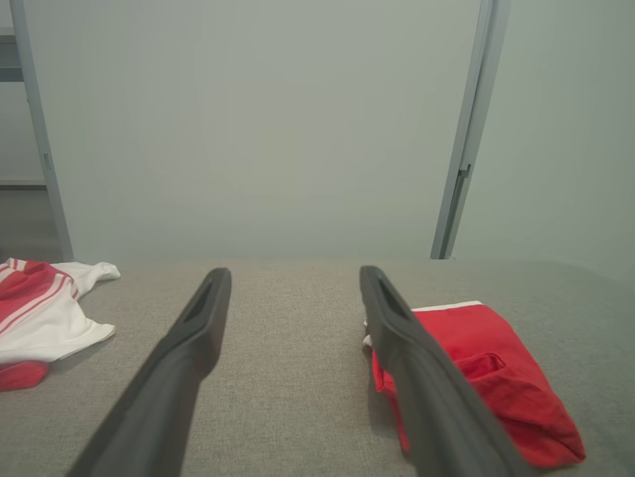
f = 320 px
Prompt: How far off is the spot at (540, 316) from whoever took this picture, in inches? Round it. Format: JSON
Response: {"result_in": 16}

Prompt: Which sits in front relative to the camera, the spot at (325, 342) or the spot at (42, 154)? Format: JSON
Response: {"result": "spot at (325, 342)"}

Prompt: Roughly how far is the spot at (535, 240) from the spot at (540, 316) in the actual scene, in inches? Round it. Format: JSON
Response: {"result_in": 26}

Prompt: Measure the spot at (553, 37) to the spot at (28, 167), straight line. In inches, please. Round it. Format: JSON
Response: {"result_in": 125}

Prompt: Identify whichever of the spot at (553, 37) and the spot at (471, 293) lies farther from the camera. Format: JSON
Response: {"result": "spot at (553, 37)"}

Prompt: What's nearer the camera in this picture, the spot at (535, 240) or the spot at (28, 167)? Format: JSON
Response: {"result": "spot at (535, 240)"}

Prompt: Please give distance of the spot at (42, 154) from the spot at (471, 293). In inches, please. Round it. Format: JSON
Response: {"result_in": 35}

